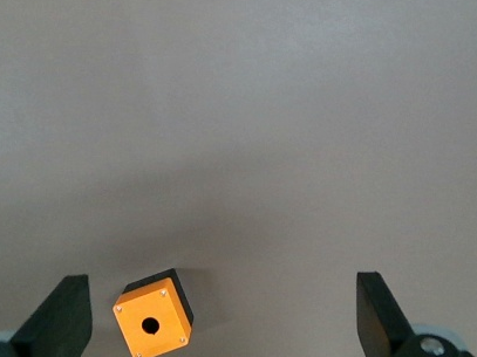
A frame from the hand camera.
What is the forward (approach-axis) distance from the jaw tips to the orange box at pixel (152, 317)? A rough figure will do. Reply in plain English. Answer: About 36 centimeters along the axis.
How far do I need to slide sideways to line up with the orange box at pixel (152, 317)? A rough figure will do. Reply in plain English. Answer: Maybe 11 centimeters left.
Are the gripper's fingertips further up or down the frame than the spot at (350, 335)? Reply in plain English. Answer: The gripper's fingertips are further up in the frame.
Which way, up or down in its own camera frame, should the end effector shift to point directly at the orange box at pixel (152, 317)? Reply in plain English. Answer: Down in the wrist-cam view.
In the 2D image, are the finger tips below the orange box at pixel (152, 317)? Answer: No.
